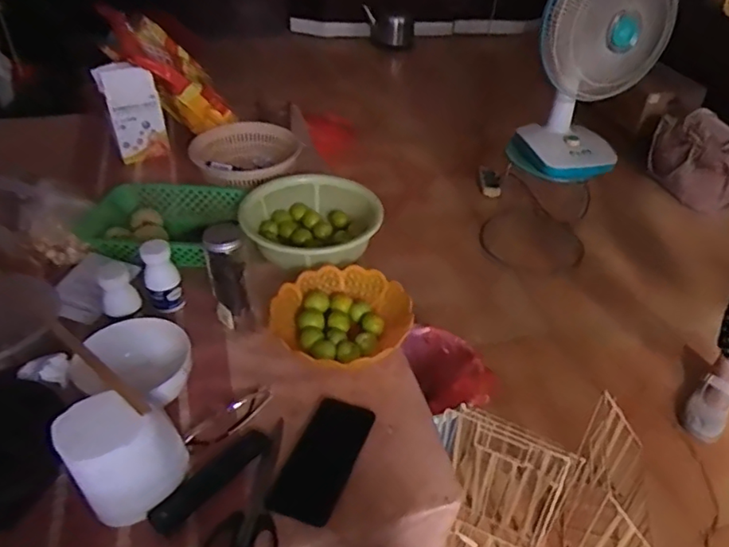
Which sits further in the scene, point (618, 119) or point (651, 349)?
point (618, 119)

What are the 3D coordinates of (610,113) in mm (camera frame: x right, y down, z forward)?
(919, -597, 2054)

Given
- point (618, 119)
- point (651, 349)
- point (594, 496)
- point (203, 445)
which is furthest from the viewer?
point (618, 119)

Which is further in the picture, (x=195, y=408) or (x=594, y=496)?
(x=594, y=496)

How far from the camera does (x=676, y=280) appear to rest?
1.586m

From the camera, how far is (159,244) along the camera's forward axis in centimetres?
84.4

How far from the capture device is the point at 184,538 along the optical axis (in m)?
0.628

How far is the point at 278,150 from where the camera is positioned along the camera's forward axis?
1.266m

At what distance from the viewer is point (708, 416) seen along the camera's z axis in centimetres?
121.3

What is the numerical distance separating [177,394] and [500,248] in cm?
124.7

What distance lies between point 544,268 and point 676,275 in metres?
0.382

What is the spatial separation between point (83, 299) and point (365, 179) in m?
1.086

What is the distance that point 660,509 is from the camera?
1.105 m

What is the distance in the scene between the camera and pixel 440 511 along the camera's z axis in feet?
2.163

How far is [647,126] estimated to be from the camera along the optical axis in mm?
2081

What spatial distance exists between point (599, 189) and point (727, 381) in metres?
0.860

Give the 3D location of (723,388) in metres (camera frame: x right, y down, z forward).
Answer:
(0.816, 0.260, 1.213)

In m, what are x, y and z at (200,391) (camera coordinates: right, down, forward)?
(-0.220, 0.161, 0.806)

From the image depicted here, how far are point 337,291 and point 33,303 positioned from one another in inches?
16.78

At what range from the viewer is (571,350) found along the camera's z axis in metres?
1.443

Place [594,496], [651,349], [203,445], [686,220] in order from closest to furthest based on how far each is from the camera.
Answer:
[203,445] → [594,496] → [651,349] → [686,220]

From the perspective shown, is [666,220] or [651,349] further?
[666,220]

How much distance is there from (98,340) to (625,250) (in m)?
1.494
